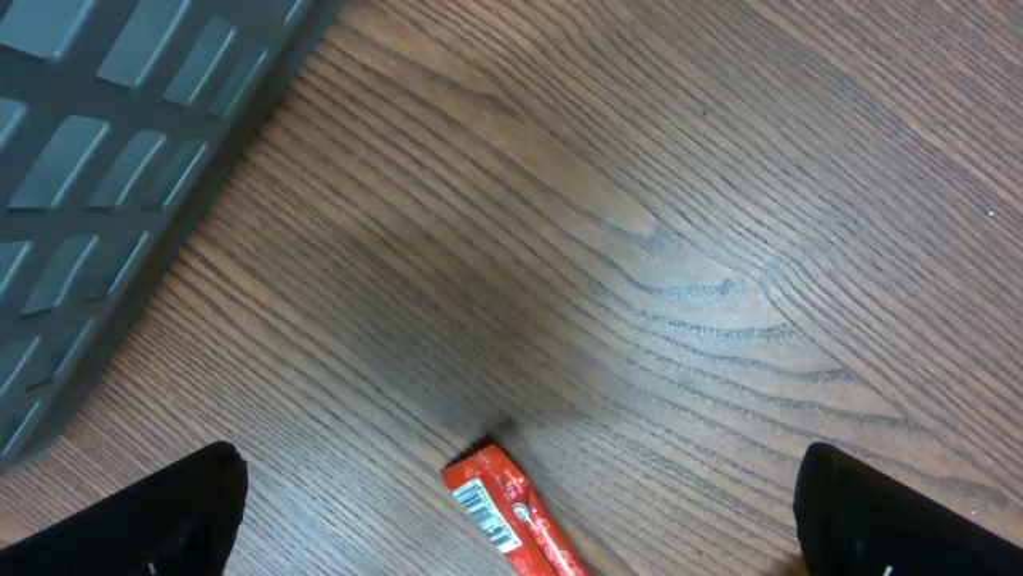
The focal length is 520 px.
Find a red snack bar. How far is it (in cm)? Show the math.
Pixel: (488, 482)
Opposite edges: (492, 540), (539, 502)
Apparent size = √((539 - 492)² + (540 - 502)²) = 60 px
True size ≈ 2.6 cm
Depth = focal length · true size / apparent size = 520 · 2.6 / 60 = 22.5 cm
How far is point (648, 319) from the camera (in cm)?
22.0
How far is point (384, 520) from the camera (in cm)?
23.2
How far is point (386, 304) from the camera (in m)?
0.224
